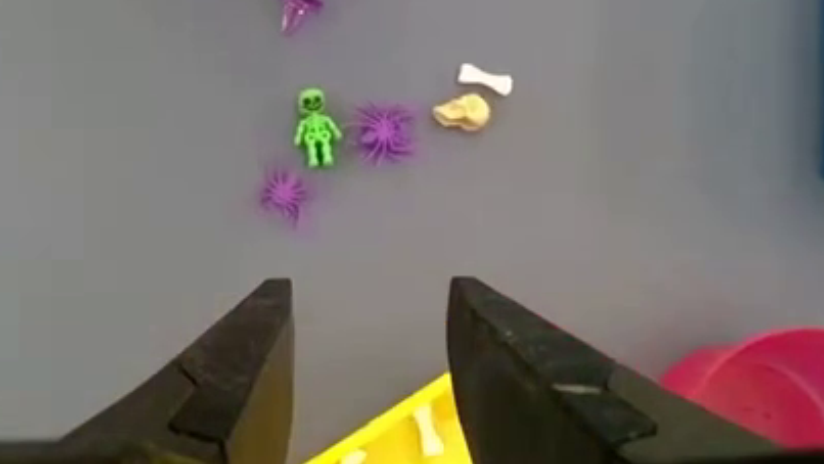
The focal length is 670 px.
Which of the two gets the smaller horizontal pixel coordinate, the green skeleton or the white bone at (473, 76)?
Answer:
the green skeleton
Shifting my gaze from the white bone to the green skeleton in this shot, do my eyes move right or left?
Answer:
left
